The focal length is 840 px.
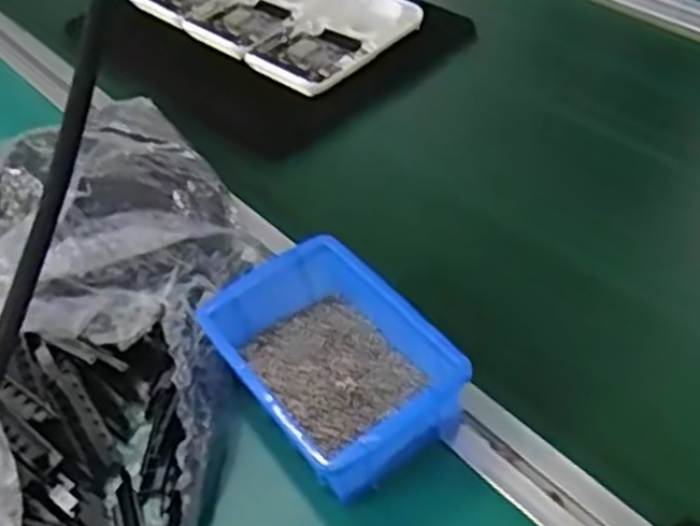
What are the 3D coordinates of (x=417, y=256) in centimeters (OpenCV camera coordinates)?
(5.8, -0.6, 72.4)

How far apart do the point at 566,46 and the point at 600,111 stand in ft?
0.25

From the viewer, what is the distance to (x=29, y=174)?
61.3 cm

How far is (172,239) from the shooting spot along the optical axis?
52.6 centimetres

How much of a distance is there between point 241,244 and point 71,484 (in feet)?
0.59

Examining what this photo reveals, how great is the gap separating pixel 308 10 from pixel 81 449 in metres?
0.49

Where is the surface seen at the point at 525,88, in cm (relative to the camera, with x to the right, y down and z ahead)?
(17.4, -17.3, 83.1)

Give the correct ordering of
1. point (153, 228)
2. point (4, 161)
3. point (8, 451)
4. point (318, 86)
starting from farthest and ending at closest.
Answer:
1. point (318, 86)
2. point (4, 161)
3. point (153, 228)
4. point (8, 451)

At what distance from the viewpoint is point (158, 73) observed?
2.576 ft

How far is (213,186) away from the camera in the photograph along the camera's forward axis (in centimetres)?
62.2

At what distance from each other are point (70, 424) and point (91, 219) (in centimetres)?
12.5

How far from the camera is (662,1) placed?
76.0 cm

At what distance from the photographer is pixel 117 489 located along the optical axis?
0.48 meters

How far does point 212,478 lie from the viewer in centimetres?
47.6

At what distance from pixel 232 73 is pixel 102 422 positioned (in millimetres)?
359

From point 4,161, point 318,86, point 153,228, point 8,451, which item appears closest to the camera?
point 8,451

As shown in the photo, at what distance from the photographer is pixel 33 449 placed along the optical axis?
19.38 inches

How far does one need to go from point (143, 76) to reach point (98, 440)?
40.0 centimetres

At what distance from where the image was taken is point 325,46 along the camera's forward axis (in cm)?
76.6

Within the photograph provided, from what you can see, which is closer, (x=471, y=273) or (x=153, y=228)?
(x=153, y=228)

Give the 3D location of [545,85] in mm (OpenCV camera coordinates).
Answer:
(195, -177, 831)

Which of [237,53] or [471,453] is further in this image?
[237,53]

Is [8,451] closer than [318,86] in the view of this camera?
Yes
